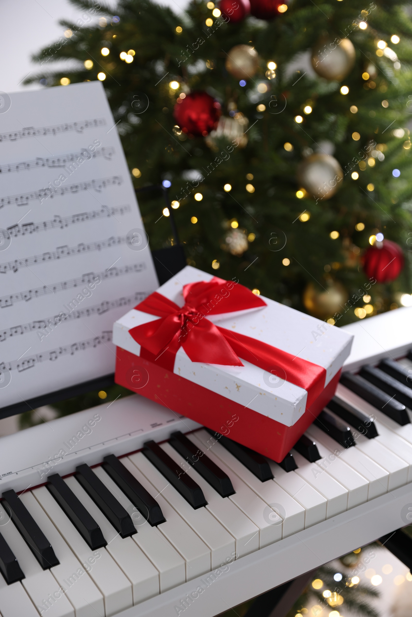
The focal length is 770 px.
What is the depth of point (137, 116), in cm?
101.8
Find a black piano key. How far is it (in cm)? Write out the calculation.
Location: (76, 511)
Edges: (49, 475), (101, 546)
Apparent size = sqrt((101 - 49)^2 + (546 - 475)^2) = 88 px
Actual size ≈ 6.4 cm
Distance = focal length * actual size / apparent size = 770 * 6.4 / 88 = 56.0 cm
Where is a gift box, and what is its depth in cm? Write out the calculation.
Location: (230, 360)
Edges: (115, 323), (333, 393)
Apparent size = sqrt((333 - 115)^2 + (393 - 323)^2) = 229 px
Actual size ≈ 18.4 cm
Distance = focal length * actual size / apparent size = 770 * 18.4 / 229 = 61.9 cm
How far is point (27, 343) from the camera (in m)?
0.634
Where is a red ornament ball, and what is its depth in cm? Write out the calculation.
Location: (197, 113)
Edges: (174, 116), (220, 110)
Apparent size = sqrt((220 - 174)^2 + (116 - 110)^2) = 46 px
Actual size ≈ 5.5 cm
Distance = focal length * actual size / apparent size = 770 * 5.5 / 46 = 92.1 cm
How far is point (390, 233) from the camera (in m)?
1.141
